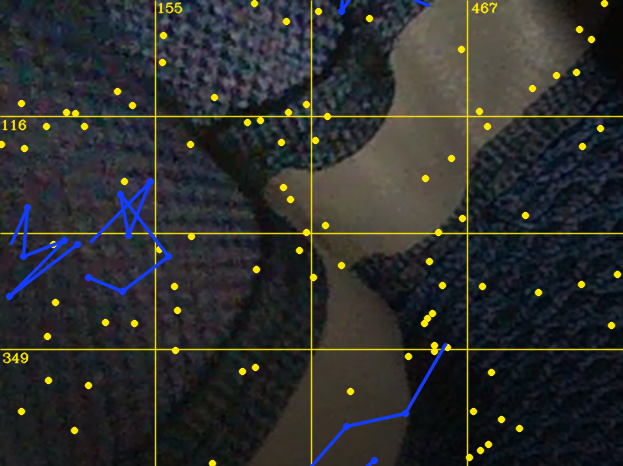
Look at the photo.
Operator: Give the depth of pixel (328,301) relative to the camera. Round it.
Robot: Approximately 7 centimetres.
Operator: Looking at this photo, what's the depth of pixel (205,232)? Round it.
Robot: Approximately 6 centimetres.
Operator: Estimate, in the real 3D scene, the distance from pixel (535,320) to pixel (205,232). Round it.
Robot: Approximately 3 centimetres.
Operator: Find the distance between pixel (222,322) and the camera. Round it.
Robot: Approximately 6 centimetres.
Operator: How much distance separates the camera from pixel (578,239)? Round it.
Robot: Approximately 7 centimetres.
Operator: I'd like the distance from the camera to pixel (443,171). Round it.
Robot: Approximately 7 centimetres.
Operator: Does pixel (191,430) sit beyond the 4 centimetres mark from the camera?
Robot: Yep.
